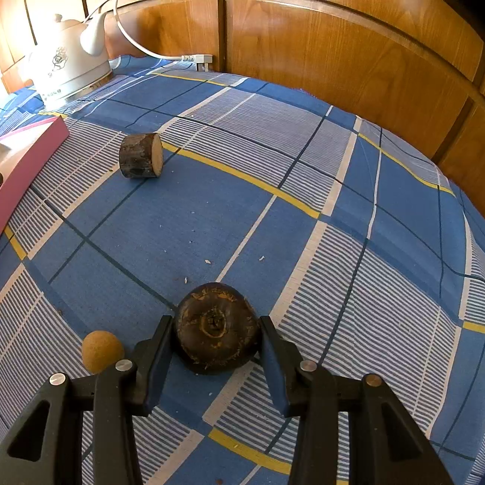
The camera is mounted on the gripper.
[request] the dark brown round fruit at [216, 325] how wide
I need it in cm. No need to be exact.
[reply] 4 cm wide.
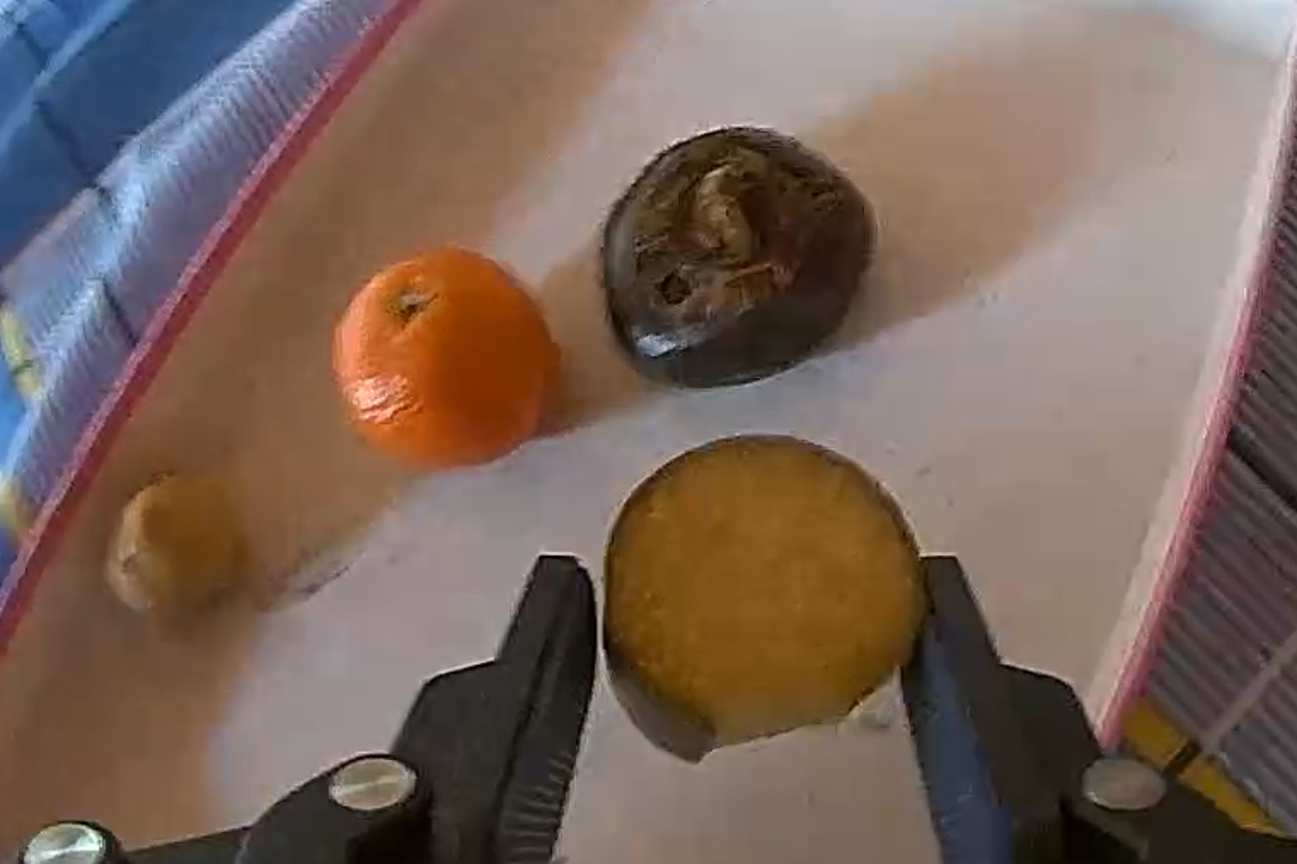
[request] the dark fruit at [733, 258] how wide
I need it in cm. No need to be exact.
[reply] 5 cm wide.
